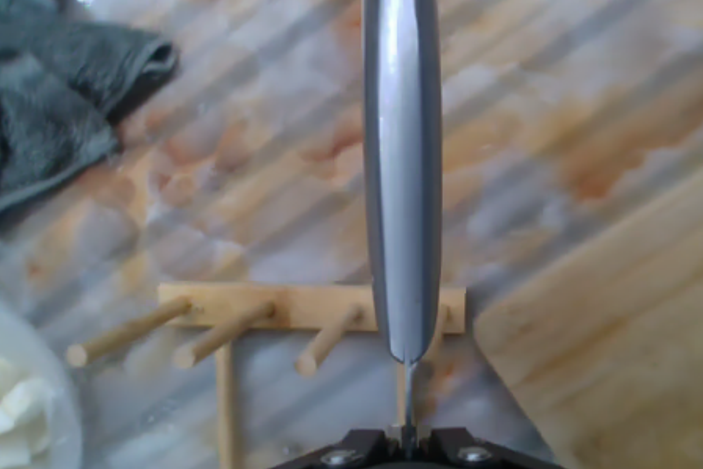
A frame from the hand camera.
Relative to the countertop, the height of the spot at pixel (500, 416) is 0 mm.
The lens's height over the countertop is 357 mm.
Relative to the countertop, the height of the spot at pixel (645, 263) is 17 mm.
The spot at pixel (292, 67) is 0 mm above the countertop.
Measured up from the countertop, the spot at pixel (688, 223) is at 16 mm.
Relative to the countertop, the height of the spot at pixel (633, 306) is 17 mm.
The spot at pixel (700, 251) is 17 mm above the countertop.
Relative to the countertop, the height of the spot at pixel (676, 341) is 17 mm.
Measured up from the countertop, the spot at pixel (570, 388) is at 17 mm.
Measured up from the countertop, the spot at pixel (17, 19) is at 25 mm.
